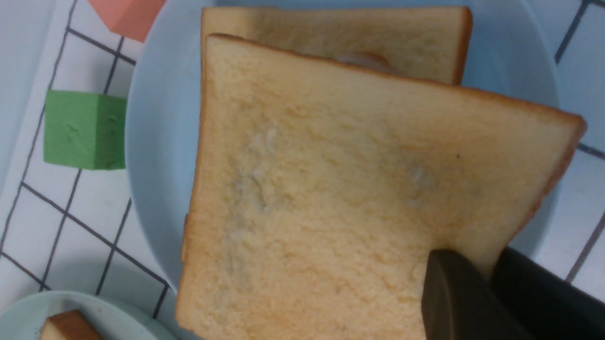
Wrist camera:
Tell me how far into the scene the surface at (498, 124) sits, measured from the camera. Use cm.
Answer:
9.9
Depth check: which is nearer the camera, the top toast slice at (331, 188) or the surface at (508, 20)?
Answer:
top toast slice at (331, 188)
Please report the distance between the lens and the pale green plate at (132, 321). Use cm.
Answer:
23.0
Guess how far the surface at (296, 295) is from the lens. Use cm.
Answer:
12.4
